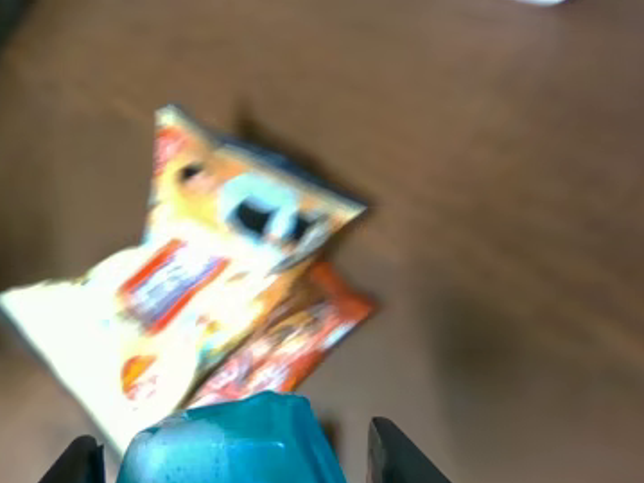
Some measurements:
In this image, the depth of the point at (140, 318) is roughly 0.336 m.
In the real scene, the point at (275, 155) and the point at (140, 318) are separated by 0.149 m, point to point.
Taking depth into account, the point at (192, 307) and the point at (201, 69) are 0.193 m apart.
